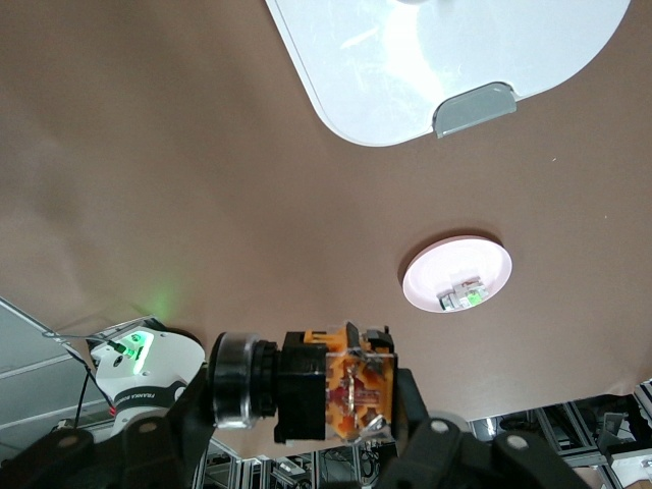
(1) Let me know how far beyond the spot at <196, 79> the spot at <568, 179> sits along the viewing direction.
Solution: 12.7 cm
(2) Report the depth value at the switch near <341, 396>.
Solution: 13.4 cm
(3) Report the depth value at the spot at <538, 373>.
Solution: 96.6 cm
